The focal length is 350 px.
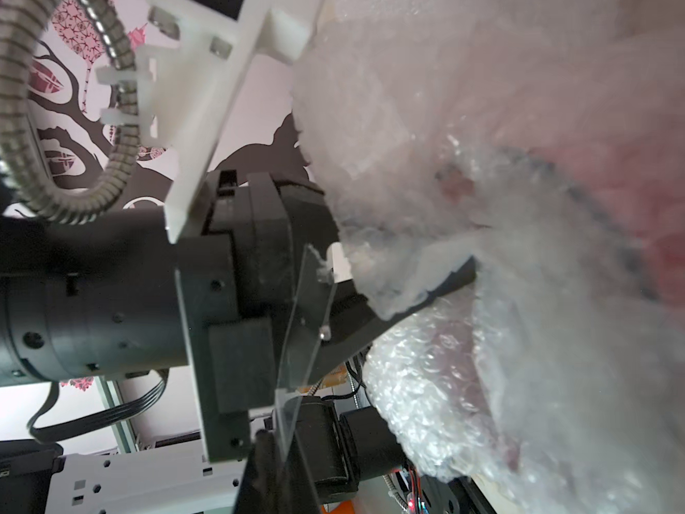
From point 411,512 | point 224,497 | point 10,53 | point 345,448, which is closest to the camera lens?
point 10,53

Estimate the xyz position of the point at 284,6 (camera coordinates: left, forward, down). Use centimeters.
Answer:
(1.5, 8.7, -6.0)

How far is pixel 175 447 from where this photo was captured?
1.007 ft

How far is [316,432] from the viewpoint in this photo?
0.347 meters

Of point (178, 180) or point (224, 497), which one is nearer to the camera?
point (178, 180)

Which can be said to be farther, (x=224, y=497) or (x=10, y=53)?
(x=224, y=497)

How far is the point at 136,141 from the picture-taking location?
9.7 cm

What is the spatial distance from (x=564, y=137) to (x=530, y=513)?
83 mm

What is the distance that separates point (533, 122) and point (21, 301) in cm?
15.0

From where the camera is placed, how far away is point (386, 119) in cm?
9.4

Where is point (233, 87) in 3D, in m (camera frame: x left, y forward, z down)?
(0.029, 0.086, -0.041)

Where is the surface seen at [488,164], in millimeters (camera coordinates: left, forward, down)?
(-33, 88, -20)

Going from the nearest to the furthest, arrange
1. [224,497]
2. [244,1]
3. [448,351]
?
[244,1]
[448,351]
[224,497]

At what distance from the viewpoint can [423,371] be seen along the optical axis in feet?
0.449

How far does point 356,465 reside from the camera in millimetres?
349

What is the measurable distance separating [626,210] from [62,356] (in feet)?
0.502

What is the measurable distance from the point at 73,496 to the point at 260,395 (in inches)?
11.81

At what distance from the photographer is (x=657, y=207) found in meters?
0.074

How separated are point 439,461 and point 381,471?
0.256 meters

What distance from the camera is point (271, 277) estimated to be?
0.294 ft

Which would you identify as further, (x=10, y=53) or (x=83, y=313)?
(x=83, y=313)

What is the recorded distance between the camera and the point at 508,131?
8.5 centimetres
